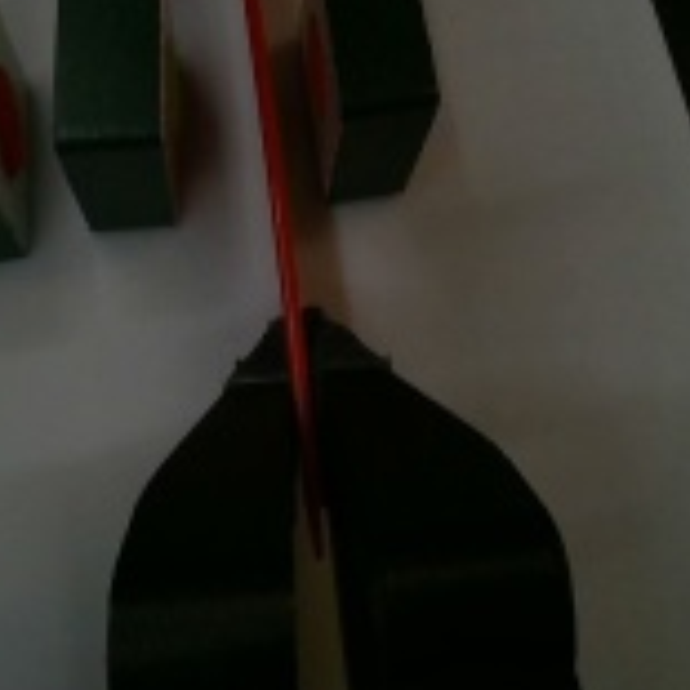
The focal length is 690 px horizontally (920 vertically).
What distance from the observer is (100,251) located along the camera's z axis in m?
0.143

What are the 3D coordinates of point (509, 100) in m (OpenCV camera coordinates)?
(0.038, -0.043, 0.161)

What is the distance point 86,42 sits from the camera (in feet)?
0.372

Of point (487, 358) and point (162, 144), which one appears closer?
point (162, 144)

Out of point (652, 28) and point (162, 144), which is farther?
point (652, 28)

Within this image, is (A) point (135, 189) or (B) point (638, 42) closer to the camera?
(A) point (135, 189)

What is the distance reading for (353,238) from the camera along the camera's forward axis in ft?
0.498

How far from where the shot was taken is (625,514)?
0.498ft

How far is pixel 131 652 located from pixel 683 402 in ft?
0.421

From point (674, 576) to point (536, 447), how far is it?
34mm

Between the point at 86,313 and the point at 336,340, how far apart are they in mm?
56

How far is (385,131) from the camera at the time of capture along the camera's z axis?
0.415 feet

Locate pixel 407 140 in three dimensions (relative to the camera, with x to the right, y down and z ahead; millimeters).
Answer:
(12, -29, 131)

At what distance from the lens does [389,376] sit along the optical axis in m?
0.111

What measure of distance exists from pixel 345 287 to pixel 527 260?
0.136ft

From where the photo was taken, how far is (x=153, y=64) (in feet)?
0.377

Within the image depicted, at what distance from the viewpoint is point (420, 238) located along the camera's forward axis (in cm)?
15.4

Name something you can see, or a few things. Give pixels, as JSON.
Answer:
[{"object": "red knife", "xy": [255, 24]}]
